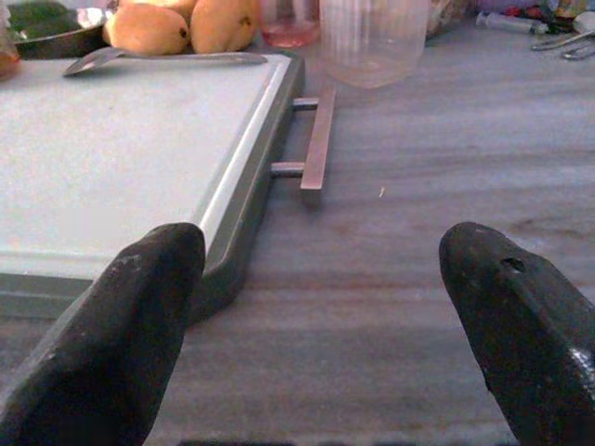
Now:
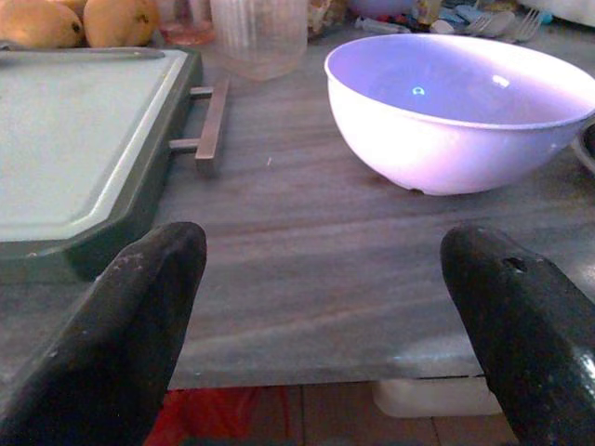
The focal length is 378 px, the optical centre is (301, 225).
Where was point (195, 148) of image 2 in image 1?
[300, 173]
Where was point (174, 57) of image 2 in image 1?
[276, 62]
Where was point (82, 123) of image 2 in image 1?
[182, 139]
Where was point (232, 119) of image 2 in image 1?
[338, 136]
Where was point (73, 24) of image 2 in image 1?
[181, 30]
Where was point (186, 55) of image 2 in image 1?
[289, 60]
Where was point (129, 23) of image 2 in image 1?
[233, 26]
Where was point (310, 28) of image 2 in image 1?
[427, 27]
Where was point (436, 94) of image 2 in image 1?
out of view
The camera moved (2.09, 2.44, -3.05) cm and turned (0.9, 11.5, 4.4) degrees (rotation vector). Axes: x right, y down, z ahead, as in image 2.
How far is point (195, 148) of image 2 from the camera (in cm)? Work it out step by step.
Match in image 1: (300, 173)
Lens distortion: small
Without the rotation = (300, 173) rotated by (-0.9, -11.5, -4.4) degrees = (219, 181)
Parallax in y = 181 - 148 = 33 px
Pixels from centre = 181 - 225 = -44 px
Depth = (focal length * move down - pixels from centre * move ahead) / parallax = (378 * 2.44 - (-44) * (-3.05)) / 33 = (922.32 - 134.2) / 33 = 788.12 / 33 = 23.9 cm
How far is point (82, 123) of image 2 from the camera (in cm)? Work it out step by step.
Match in image 1: (182, 139)
Lens distortion: small
Without the rotation = (182, 139) rotated by (-0.9, -11.5, -4.4) degrees = (85, 151)
Parallax in y = 151 - 123 = 28 px
Pixels from centre = 151 - 225 = -74 px
Depth = (focal length * move down - pixels from centre * move ahead) / parallax = (378 * 2.44 - (-74) * (-3.05)) / 28 = (922.32 - 225.7) / 28 = 696.62 / 28 = 24.9 cm
